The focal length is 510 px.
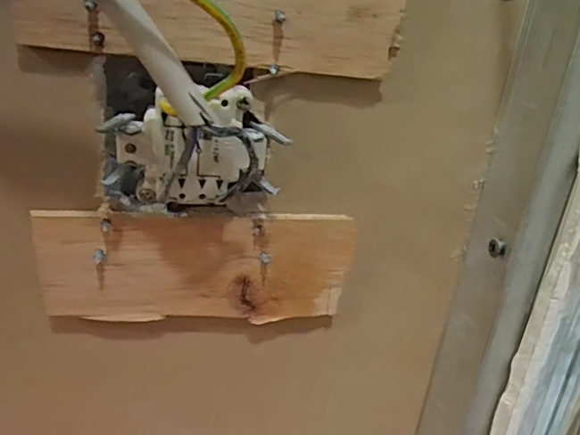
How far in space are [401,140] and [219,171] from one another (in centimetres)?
7.4

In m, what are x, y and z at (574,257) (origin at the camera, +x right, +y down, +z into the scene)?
(0.105, 0.015, 0.188)

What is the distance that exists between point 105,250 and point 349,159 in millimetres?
100

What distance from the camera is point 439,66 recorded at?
0.634 feet

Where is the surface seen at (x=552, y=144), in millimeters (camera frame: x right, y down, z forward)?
(93, -26, 181)

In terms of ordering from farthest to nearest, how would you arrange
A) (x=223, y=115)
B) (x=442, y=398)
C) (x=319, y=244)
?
(x=442, y=398)
(x=319, y=244)
(x=223, y=115)

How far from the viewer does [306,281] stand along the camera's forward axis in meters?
0.215

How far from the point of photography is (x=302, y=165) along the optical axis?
0.646 feet

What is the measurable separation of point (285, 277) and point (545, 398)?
0.443ft

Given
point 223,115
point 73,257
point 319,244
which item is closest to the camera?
point 223,115

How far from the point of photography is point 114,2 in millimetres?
131

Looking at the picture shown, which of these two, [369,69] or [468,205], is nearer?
[369,69]

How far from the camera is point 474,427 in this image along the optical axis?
9.44 inches

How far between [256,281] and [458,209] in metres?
0.092

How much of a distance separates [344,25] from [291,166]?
0.177ft

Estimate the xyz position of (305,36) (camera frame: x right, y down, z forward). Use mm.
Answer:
(5, -62, 173)

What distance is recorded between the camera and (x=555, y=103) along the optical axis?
0.176 metres

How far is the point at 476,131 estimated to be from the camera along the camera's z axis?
0.208 meters

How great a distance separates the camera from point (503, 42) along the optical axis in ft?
0.635

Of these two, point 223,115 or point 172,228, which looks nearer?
point 223,115

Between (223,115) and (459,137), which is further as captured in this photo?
(459,137)

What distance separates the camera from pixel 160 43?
0.453ft

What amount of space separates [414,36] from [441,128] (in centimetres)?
3.9
